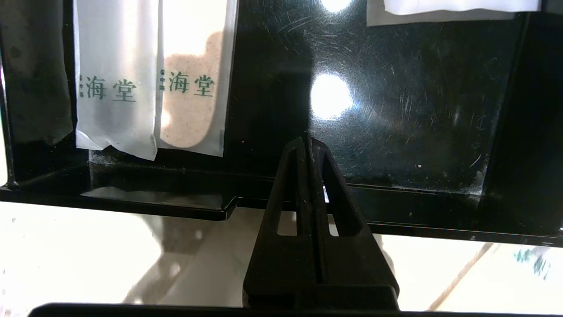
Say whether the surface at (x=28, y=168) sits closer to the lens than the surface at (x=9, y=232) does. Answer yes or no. Yes.
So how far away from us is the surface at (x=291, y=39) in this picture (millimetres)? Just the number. 147
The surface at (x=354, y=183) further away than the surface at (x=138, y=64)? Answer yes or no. Yes.
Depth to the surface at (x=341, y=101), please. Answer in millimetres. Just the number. 155
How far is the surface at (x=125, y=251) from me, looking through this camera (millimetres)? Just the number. 151
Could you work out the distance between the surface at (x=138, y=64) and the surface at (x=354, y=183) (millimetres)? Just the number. 131
